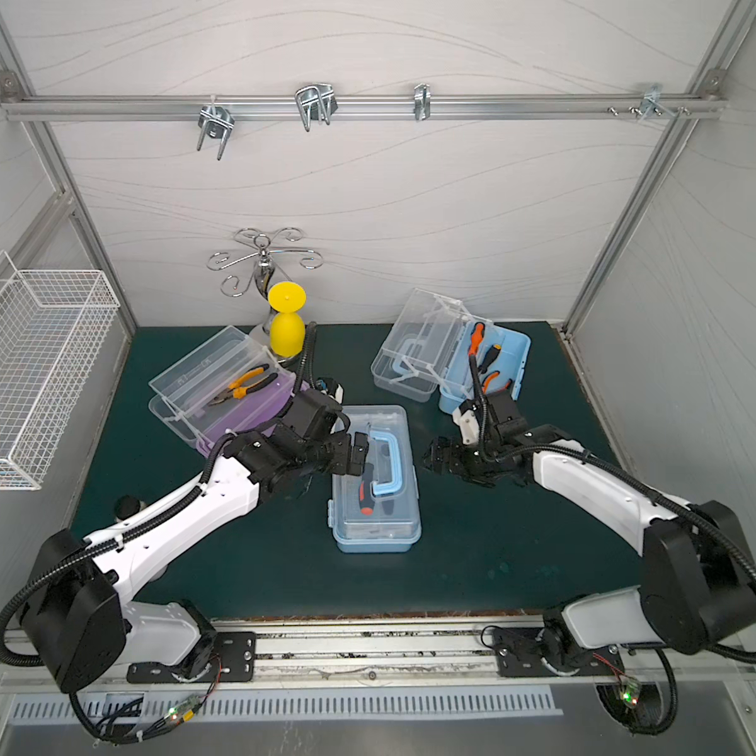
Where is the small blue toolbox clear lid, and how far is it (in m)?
(418, 358), 1.039 m
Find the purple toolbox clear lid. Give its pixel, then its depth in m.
(230, 373), 0.998 m
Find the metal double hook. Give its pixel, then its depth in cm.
(317, 103), 78.4 cm
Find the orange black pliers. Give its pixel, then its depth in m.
(246, 383), 0.994 m
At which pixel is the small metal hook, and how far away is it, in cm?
(423, 106), 80.1 cm
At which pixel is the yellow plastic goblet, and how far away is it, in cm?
(288, 329), 98.4 cm
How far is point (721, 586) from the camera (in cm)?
44.3
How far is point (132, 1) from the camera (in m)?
0.728
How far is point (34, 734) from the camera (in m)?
0.691
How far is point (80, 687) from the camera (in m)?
0.423
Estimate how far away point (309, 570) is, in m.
0.846
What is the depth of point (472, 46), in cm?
77.0
